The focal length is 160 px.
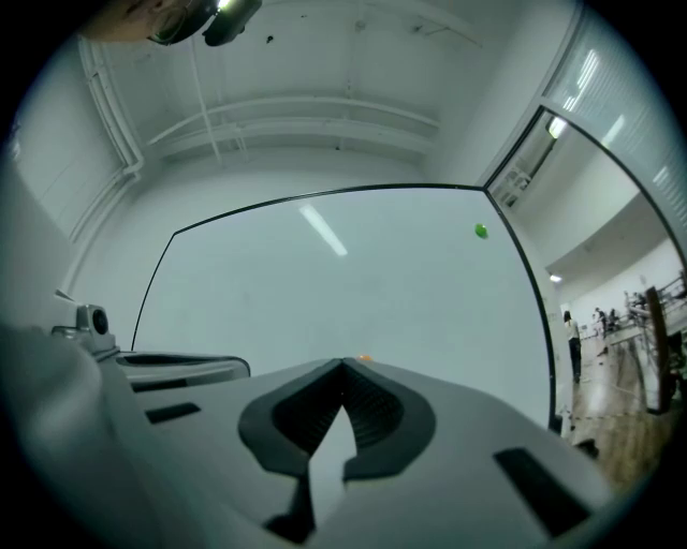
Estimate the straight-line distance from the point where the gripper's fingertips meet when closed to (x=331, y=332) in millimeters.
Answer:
149

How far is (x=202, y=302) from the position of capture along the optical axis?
0.317 metres

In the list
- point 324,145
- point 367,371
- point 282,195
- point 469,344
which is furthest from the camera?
point 324,145

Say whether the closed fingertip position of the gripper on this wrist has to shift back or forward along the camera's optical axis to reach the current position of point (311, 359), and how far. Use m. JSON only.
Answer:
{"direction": "forward", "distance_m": 0.127}

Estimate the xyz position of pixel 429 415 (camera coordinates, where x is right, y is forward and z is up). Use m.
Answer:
(0.029, 0.041, -0.048)

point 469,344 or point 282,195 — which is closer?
point 469,344

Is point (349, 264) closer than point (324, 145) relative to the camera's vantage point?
Yes

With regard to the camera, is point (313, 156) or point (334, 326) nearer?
point (334, 326)

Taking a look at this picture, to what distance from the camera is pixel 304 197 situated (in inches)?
16.50

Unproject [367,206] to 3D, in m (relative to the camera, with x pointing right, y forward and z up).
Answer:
(0.054, 0.365, 0.164)

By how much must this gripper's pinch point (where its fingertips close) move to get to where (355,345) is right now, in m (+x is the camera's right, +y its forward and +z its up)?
(0.024, 0.128, -0.055)

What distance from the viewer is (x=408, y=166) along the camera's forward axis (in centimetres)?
172.8

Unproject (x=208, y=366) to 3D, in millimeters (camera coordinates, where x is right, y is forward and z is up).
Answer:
(-84, 75, -56)

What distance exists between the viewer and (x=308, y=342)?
247mm

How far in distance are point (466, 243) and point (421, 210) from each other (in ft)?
0.406

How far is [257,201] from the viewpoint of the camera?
3.847ft

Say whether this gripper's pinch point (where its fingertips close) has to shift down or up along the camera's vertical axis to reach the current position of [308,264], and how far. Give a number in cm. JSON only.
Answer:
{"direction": "up", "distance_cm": 7.5}

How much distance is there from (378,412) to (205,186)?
2070 millimetres

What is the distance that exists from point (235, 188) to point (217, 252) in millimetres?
1298

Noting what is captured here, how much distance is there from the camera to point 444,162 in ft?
4.246

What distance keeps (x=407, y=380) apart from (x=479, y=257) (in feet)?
1.029

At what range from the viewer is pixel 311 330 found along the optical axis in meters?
0.255

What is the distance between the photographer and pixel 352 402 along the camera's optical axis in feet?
0.295

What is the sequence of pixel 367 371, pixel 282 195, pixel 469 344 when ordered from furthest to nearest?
1. pixel 282 195
2. pixel 469 344
3. pixel 367 371

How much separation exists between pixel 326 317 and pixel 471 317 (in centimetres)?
24.1

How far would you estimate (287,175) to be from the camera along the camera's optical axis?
1362mm

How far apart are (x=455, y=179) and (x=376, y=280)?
1.578 m
